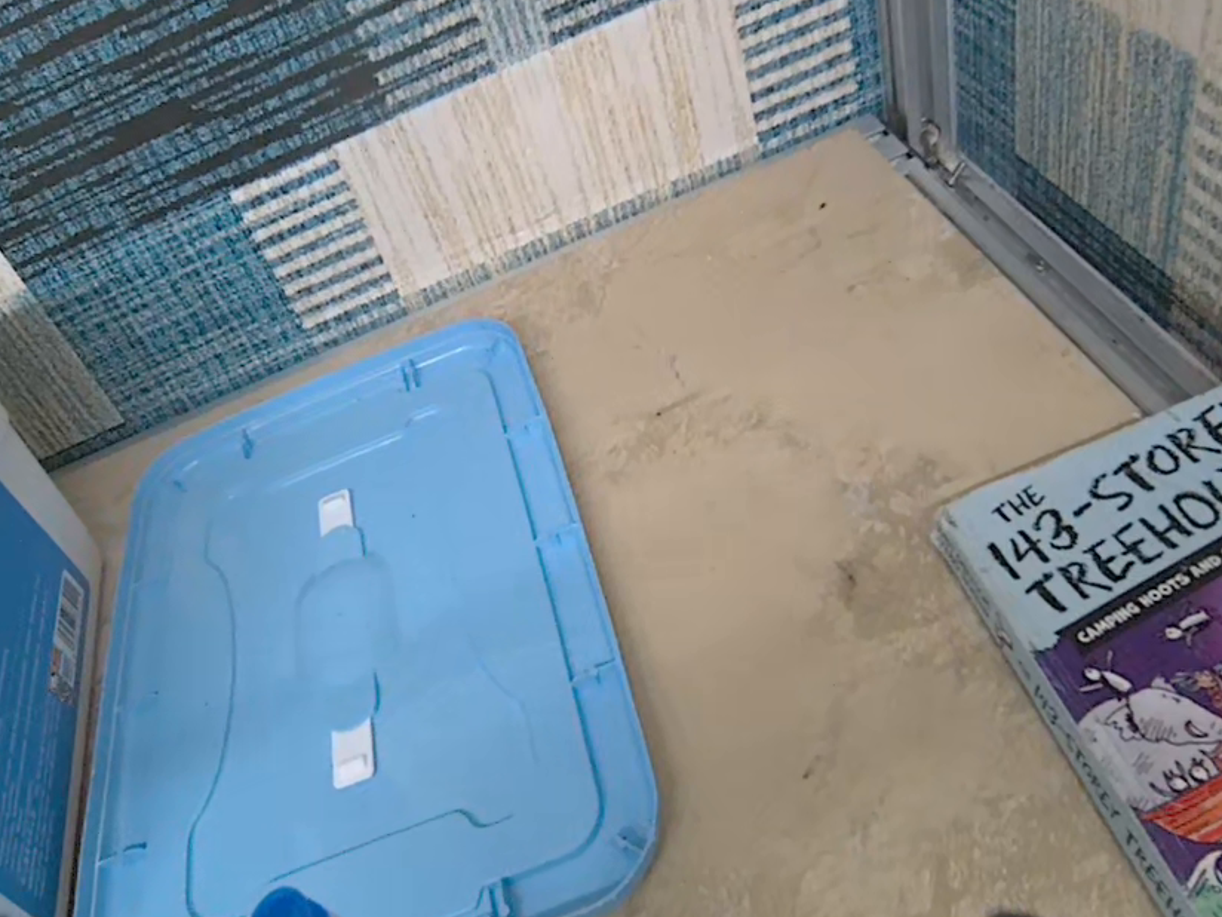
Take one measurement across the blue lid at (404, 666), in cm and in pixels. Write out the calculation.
Real size: about 25.1 cm
Edges: (93, 771), (602, 601)
Size in the image = sqrt((602 - 93)^2 + (771 - 601)^2) = 537 px
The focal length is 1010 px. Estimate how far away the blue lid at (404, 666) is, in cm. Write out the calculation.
Distance = focal length * real size / size in the image = 1010 * 25.1 / 537 = 47.2 cm
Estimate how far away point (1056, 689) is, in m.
0.341
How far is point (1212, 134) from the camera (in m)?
0.422
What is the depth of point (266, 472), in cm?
58.3
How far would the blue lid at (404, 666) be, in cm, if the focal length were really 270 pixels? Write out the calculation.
Distance = focal length * real size / size in the image = 270 * 25.1 / 537 = 12.6 cm
